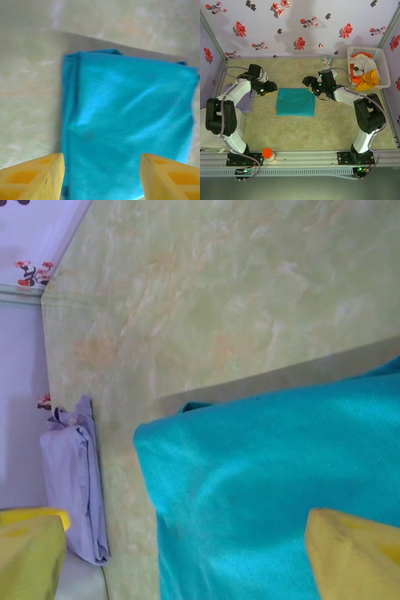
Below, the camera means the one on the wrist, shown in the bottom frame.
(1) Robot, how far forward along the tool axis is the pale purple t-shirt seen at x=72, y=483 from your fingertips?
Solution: approximately 296 mm
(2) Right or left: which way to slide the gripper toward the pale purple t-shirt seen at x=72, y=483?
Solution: left
